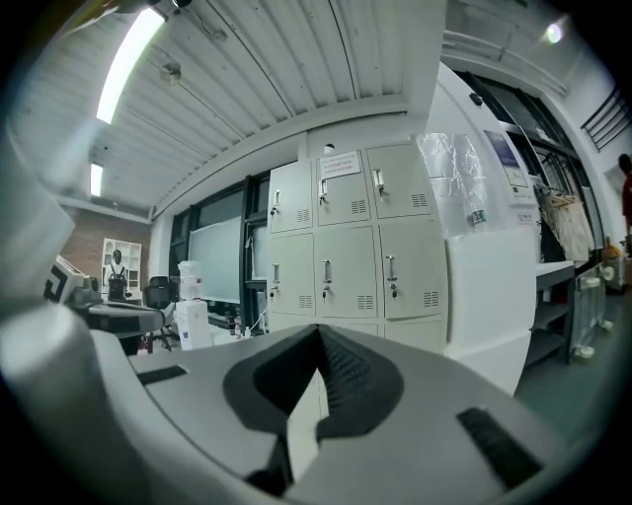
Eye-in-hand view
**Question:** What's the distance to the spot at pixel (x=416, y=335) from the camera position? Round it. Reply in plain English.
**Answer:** Along the camera's viewing axis, the spot at pixel (x=416, y=335) is 55 cm out.

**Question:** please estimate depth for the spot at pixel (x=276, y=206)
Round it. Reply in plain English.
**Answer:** The camera is separated from the spot at pixel (x=276, y=206) by 86 cm.

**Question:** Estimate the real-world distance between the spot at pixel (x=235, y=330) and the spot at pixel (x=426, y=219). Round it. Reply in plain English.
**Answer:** The straight-line distance between the spot at pixel (x=235, y=330) and the spot at pixel (x=426, y=219) is 210 cm.

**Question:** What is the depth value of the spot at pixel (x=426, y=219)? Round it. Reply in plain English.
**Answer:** From the lens, the spot at pixel (x=426, y=219) is about 59 cm away.

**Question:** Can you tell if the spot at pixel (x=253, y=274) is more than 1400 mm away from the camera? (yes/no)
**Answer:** Yes

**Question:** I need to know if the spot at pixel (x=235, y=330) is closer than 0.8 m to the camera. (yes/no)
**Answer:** No

